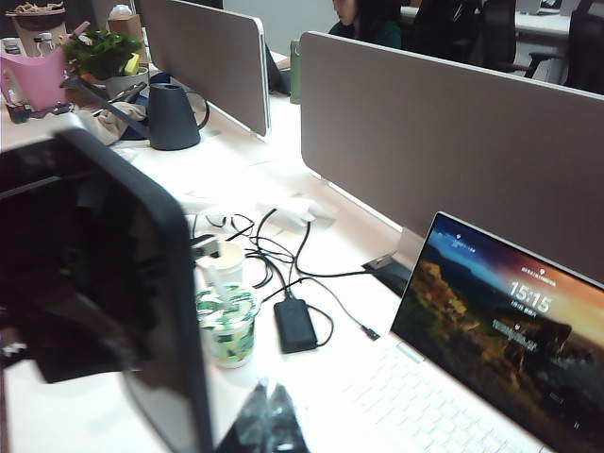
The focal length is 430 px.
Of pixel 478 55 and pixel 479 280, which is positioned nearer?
pixel 479 280

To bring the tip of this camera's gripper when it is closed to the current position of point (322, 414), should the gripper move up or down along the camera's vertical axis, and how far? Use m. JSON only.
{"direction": "down", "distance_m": 0.197}

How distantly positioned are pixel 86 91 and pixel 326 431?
1.084m

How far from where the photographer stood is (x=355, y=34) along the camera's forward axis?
184.7 cm

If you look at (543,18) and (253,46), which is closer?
(253,46)

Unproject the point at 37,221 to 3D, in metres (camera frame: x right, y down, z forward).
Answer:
(-0.147, -0.002, 0.234)

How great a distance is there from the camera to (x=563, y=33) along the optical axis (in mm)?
3135

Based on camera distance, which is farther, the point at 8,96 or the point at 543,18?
the point at 543,18

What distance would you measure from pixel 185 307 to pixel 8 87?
1758 millimetres

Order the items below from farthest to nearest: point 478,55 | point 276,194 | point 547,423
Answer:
point 478,55 → point 276,194 → point 547,423

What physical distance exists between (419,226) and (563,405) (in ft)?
1.320

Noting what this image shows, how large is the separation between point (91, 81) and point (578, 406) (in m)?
1.621

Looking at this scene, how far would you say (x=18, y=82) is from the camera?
4.641 ft

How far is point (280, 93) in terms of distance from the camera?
1782mm

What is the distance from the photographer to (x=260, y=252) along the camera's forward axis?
2.695ft

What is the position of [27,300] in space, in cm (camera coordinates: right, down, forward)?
(-13.9, 3.7, 21.3)

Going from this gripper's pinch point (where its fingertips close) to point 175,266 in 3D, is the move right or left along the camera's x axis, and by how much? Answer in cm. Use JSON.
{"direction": "left", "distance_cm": 3.0}

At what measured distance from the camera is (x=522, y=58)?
131.42 inches

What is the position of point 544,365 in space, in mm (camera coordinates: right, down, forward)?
(270, 161, 493)

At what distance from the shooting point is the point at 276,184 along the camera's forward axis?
107.7cm

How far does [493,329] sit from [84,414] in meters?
0.518

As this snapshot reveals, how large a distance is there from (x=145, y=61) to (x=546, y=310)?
1.692m

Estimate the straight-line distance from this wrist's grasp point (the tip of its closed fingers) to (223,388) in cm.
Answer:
51.8

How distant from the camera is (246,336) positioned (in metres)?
0.563

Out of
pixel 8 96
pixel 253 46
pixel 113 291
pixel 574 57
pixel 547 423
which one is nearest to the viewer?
pixel 113 291

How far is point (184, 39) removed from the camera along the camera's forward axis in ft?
5.211

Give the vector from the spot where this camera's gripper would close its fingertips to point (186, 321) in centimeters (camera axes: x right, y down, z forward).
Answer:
(-3.0, -0.6, 4.3)
